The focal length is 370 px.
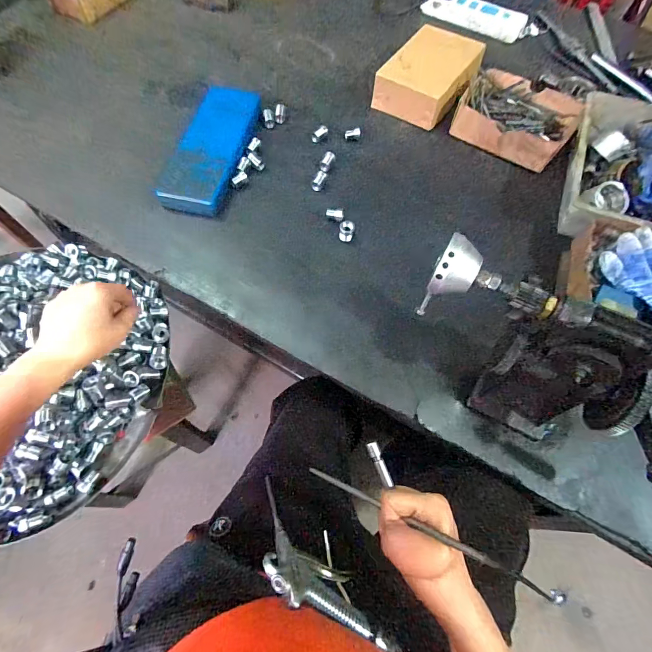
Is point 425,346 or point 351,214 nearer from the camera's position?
point 425,346

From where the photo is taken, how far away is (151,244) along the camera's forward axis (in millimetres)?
514

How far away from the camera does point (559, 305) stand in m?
0.308

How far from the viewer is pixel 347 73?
0.695 metres

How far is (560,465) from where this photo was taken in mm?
423

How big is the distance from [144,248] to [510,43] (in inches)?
31.83

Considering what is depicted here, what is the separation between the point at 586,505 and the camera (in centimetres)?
41.1

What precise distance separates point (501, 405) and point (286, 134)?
516 millimetres

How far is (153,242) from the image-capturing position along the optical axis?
514 millimetres

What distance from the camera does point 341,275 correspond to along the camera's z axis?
0.505 m

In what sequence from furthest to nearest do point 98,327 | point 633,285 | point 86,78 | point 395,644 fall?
point 86,78 → point 633,285 → point 395,644 → point 98,327

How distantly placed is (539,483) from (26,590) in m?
1.056

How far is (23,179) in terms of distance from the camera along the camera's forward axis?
546mm

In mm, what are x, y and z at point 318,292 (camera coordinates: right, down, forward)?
(-11, -45, 496)

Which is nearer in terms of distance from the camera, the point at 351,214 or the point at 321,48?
the point at 351,214

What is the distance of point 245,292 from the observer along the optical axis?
1.606ft

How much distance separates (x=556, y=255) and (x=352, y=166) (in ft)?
1.051

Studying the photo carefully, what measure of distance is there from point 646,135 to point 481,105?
225mm

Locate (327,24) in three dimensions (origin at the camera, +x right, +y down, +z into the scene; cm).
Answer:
(0.1, -62.5, 76.5)

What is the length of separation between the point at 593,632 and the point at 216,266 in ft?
3.594

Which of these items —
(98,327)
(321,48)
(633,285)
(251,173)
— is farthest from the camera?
(321,48)

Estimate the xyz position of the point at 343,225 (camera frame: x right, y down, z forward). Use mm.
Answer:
(22, -140, 519)
